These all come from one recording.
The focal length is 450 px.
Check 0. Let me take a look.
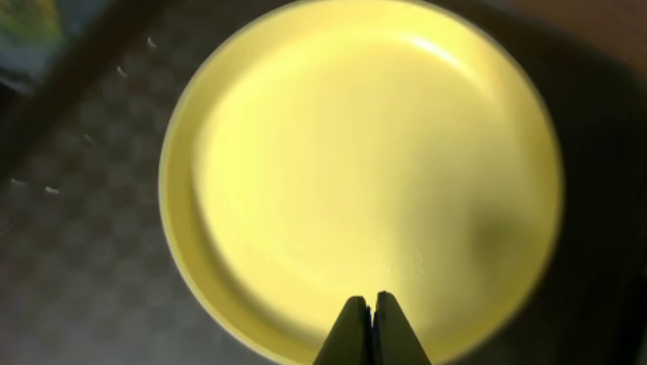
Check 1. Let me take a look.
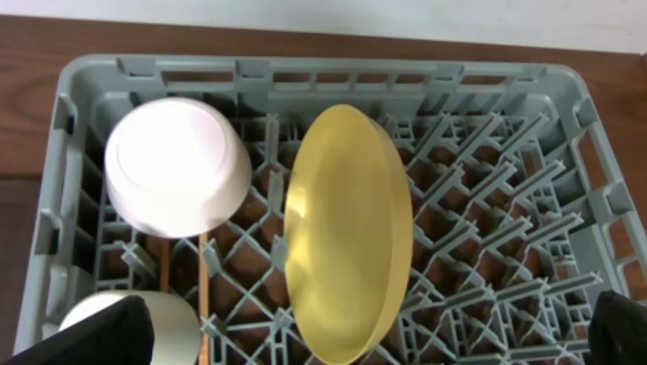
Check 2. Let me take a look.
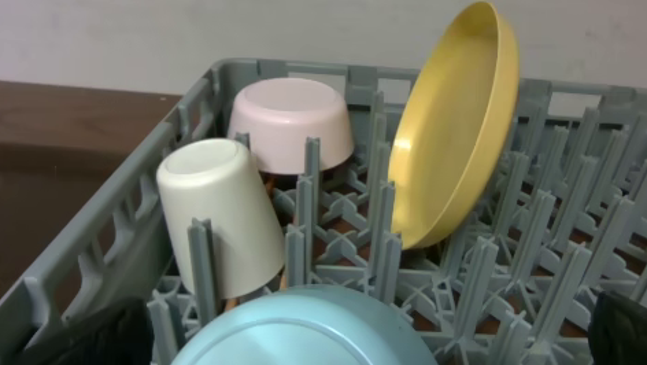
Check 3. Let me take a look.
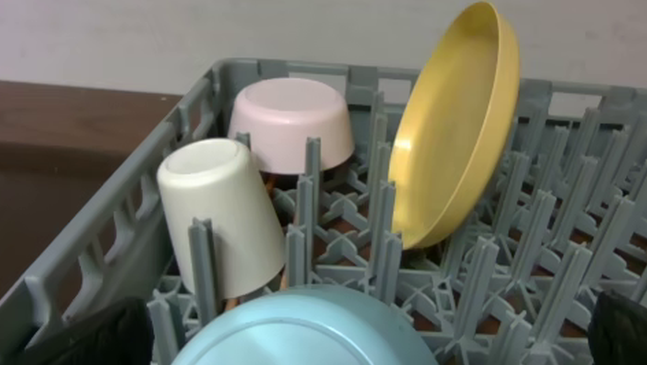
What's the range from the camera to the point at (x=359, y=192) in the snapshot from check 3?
It's about 16.9 in away.
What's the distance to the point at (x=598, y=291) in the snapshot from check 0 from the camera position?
Estimated at 8.0 in.
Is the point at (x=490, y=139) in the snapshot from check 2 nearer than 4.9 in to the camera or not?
No.
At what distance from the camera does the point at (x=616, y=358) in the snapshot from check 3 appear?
It's roughly 3.2 in from the lens.
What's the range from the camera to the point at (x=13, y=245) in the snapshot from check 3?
I'd estimate 14.2 in.
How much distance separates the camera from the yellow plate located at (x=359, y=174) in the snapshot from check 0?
Roughly 8.8 in from the viewpoint.
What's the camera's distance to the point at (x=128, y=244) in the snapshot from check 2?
I'd estimate 10.8 in.
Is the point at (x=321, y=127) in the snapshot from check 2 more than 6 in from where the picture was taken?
Yes.
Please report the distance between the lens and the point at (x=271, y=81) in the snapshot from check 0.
I'd say 9.3 in.
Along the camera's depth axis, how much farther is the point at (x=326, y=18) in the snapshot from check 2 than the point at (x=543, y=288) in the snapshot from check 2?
Roughly 9.5 in farther from the camera.
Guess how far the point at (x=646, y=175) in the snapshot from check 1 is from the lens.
Looks like 20.9 in.
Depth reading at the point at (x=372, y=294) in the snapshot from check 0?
Approximately 8.2 in.
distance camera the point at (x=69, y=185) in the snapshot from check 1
Its depth is about 14.0 in.
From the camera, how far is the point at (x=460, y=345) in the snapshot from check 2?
It's roughly 10.7 in from the lens.
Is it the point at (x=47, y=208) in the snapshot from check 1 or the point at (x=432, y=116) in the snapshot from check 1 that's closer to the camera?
The point at (x=47, y=208) in the snapshot from check 1 is in front.
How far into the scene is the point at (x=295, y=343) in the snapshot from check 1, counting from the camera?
The point at (x=295, y=343) in the snapshot from check 1 sits about 15.3 in away.
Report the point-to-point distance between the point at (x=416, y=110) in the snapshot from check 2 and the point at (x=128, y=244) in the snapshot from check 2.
About 9.9 in.
